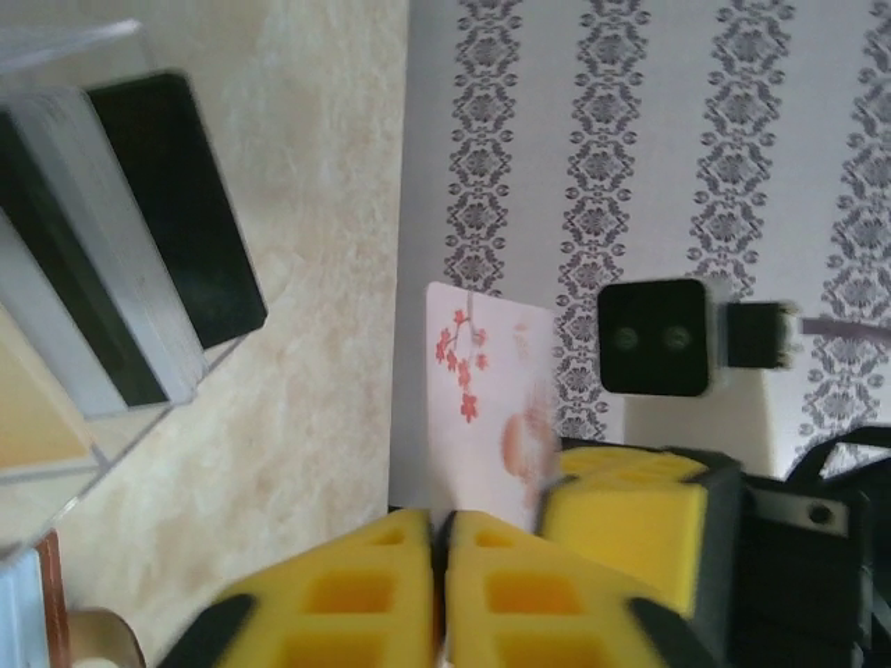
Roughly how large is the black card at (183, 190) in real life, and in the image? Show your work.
Actual size ≈ 8.2 cm
Edge pixels: (134, 79), (247, 332)
Apparent size = √((247 − 134)² + (332 − 79)²) = 277 px
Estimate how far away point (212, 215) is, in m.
0.162
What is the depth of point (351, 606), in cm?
7.1
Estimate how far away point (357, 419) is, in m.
0.507
